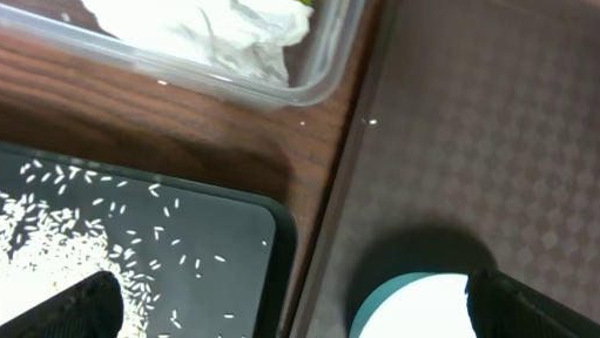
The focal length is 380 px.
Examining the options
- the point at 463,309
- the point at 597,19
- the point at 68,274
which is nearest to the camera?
the point at 68,274

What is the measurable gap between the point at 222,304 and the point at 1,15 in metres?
0.24

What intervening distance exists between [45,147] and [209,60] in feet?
0.43

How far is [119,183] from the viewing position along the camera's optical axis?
0.816ft

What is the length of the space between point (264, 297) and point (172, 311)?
0.06 meters

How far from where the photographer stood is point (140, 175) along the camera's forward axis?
0.25 meters

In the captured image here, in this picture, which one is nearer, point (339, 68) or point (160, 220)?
point (339, 68)

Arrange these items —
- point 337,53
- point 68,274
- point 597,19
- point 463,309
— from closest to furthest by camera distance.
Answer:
point 337,53 < point 68,274 < point 463,309 < point 597,19

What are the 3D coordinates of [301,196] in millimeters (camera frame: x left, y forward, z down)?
(0, 271, 19)

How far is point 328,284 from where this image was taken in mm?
269

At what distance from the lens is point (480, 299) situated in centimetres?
9.3

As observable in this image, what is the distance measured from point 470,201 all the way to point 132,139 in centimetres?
24.6

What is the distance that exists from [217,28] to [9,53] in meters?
0.15

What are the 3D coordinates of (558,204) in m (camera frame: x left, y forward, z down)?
(-0.199, 0.297, 0.027)

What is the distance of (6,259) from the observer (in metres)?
0.24

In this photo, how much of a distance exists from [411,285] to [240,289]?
0.367ft

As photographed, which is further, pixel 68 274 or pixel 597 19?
pixel 597 19

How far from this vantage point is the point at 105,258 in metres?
0.25

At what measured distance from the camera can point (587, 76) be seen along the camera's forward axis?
11.91 inches

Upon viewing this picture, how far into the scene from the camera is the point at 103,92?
0.824ft

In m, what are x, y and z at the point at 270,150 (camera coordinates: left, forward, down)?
(0.021, 0.268, -0.013)

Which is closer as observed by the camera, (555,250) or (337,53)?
(337,53)

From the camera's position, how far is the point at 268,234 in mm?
264
